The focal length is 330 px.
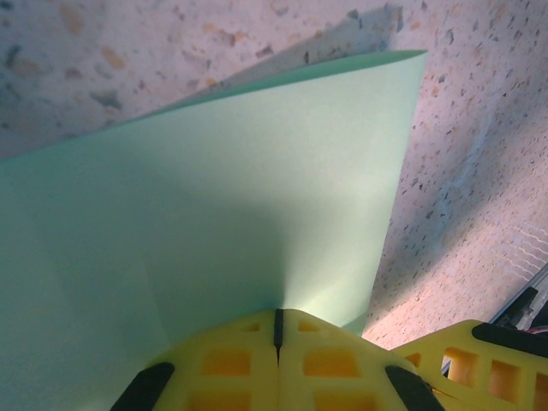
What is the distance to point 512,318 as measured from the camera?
41.8 centimetres

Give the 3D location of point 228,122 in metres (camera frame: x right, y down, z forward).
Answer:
(-0.007, -0.013, 0.055)

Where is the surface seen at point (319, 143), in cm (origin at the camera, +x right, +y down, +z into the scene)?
(0.9, -1.3, 6.8)

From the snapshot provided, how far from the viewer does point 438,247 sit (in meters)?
0.150

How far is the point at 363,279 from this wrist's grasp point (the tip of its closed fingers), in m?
0.036

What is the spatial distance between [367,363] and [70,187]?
0.059 m

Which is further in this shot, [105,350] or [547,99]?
[547,99]

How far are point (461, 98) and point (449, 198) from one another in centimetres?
4.4

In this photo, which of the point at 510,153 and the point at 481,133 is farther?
the point at 510,153

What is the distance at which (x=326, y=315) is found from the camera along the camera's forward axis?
0.356 ft

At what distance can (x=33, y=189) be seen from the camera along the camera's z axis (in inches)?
1.70

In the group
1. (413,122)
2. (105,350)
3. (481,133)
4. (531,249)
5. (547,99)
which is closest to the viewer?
(105,350)

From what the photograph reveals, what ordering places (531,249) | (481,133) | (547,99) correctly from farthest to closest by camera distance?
(531,249) → (547,99) → (481,133)

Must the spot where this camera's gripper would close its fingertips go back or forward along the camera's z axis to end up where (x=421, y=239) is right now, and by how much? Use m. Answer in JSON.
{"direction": "forward", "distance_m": 0.040}

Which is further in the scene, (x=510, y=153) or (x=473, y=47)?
(x=510, y=153)

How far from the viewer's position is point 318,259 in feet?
0.294

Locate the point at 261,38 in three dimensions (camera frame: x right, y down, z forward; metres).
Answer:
(-0.002, -0.027, 0.053)

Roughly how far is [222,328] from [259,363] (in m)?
0.017

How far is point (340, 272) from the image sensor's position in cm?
10.0

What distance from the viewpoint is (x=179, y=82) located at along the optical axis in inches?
1.93

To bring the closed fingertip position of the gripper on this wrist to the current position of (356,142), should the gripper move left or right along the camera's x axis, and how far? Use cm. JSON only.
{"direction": "right", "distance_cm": 1.7}

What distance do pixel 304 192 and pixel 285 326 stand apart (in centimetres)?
3.1

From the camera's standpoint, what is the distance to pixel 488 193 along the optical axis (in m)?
0.157

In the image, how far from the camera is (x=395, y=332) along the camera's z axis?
6.69 inches

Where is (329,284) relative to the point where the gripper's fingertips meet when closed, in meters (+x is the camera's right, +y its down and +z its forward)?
(0.015, -0.011, 0.006)

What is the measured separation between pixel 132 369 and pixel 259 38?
0.225ft

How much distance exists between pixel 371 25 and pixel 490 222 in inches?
6.23
